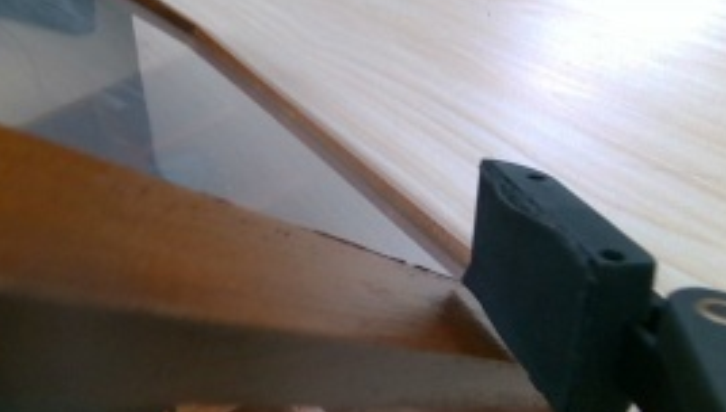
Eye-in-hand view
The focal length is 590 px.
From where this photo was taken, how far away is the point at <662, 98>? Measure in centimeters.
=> The point at <662, 98> sits about 33.7 cm away.
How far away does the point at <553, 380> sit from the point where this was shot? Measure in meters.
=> About 0.082 m.
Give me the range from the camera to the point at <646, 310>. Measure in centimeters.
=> Close to 7.7 cm.
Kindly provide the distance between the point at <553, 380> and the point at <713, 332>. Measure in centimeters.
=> Around 2.1 cm, point to point.
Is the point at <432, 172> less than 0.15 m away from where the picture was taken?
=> No
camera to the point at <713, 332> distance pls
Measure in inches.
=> Maybe 2.7 in.
